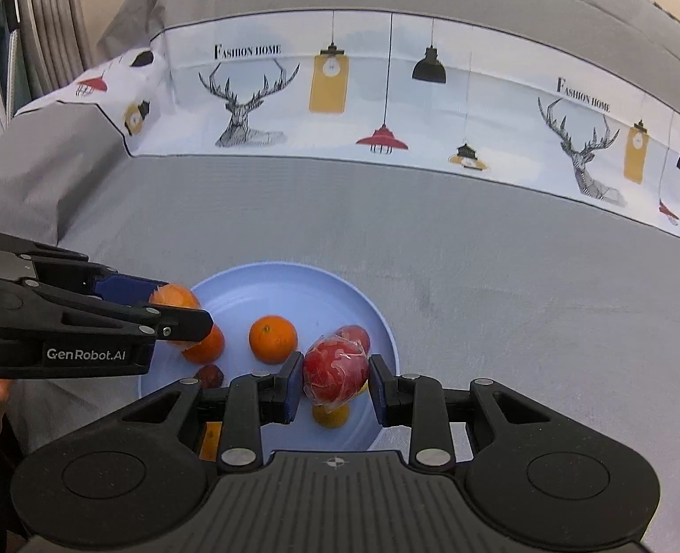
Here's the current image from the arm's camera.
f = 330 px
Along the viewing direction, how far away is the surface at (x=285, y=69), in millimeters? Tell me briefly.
It's about 497 millimetres away.

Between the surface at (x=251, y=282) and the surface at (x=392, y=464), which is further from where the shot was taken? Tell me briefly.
I think the surface at (x=251, y=282).

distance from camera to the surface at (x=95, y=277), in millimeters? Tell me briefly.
I'd estimate 156 millimetres.

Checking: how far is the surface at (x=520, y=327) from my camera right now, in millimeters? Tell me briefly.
Depth: 275 millimetres.

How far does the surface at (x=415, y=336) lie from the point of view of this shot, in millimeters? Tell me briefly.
Somewhere near 272 millimetres.

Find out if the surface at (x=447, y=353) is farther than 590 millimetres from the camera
No.

